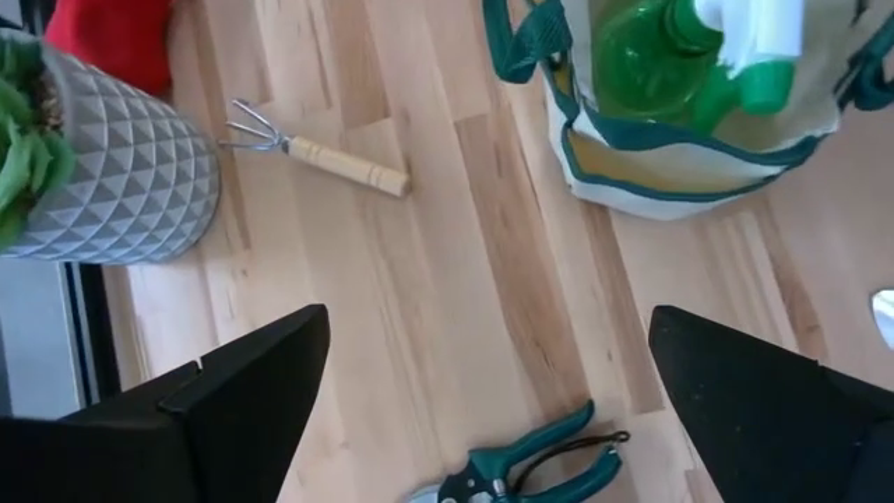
Input: If the camera swivels sideways, in which direction, left or right, is the bag at pixel 657,169 lost before it is ever centred?
Output: left
Input: A stop to keep the green spray bottle at pixel 693,56 from being shoved away by the gripper should go on which side of the green spray bottle at pixel 693,56, left or right, in the camera's view?
Output: right
Input: Would the bag at pixel 657,169 sit on the right once the photo is rotated through 180 degrees?
Output: no
Input: To grab the green spray bottle at pixel 693,56, should the gripper head left or right in the camera's view?
Output: right
